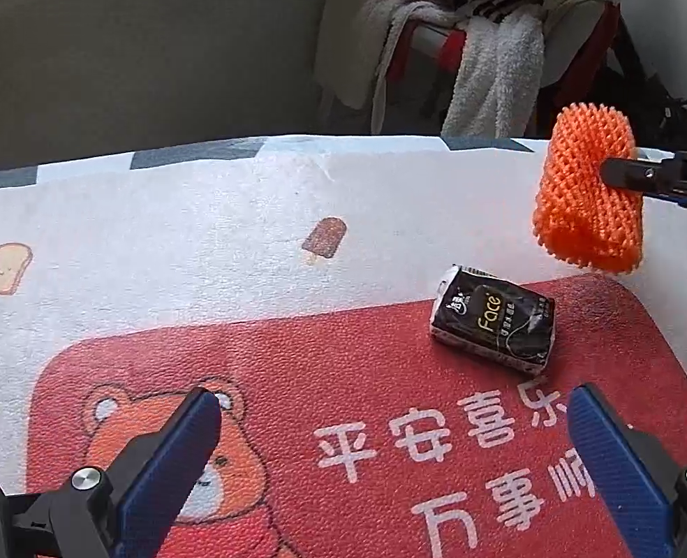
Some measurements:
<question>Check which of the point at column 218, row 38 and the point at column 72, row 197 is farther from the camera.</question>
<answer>the point at column 218, row 38</answer>
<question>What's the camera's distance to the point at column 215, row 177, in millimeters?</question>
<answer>294 millimeters</answer>
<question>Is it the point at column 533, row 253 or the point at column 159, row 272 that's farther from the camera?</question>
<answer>the point at column 533, row 253</answer>
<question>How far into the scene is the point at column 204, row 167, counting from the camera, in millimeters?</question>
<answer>301 millimeters</answer>
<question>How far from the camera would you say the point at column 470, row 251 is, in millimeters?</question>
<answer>268 millimeters</answer>
